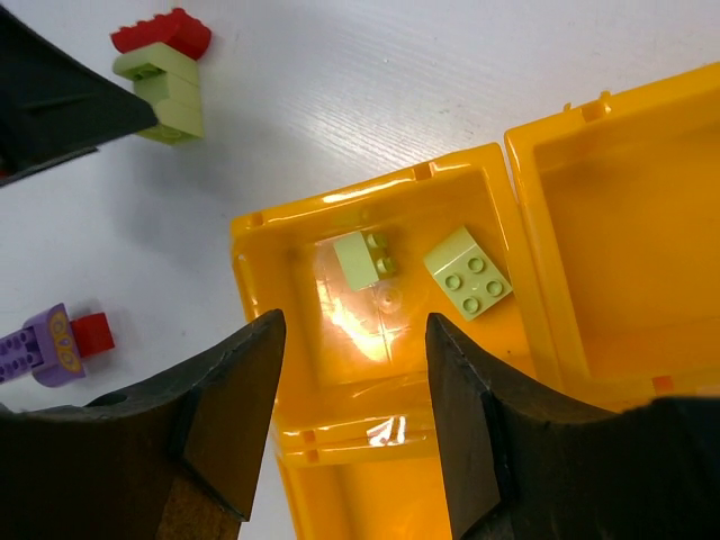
From where the camera stands, is point (80, 56) or point (597, 214) closer? Tell me briefly. Answer: Of point (80, 56) and point (597, 214), the one in front from the camera's view is point (597, 214).
Verify: point (335, 406) has smaller depth from the camera than point (273, 201). Answer: Yep
Estimate the camera's range to point (605, 281). Tell me briefly. Answer: From the viewpoint of this photo, point (605, 281) is 241mm away.
Ranking point (577, 286) and point (173, 503) by distance from the camera, which comes out farther? Tell me briefly. Answer: In this photo, of point (577, 286) and point (173, 503), the more distant one is point (577, 286).
Not the pixel distance, the real one: how far is point (597, 214) from point (80, 56)? Tell me briefly. Answer: The distance from point (597, 214) to point (80, 56) is 413mm.
distance from point (335, 406) to point (173, 503)? Tell me briefly. Answer: A straight line from point (335, 406) to point (173, 503) would be 193mm long.
